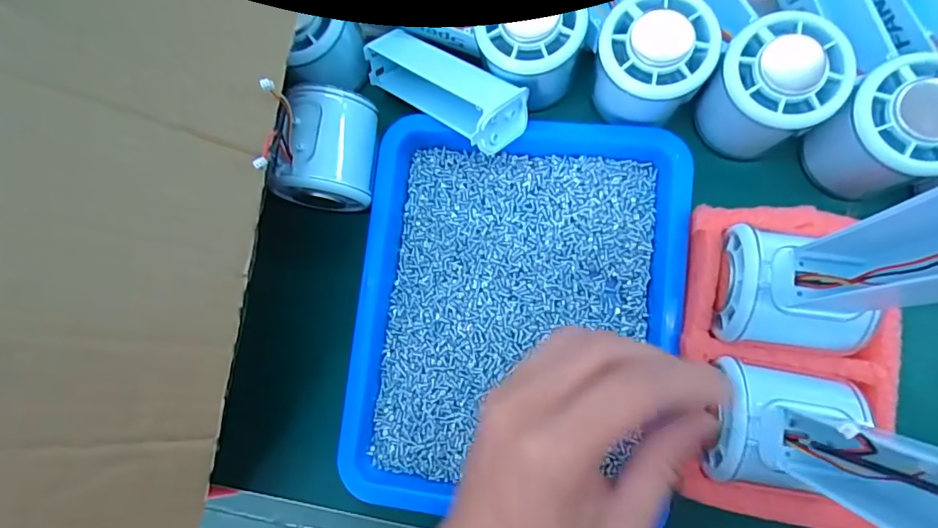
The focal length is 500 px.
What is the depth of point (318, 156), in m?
0.264
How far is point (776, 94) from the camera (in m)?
0.235
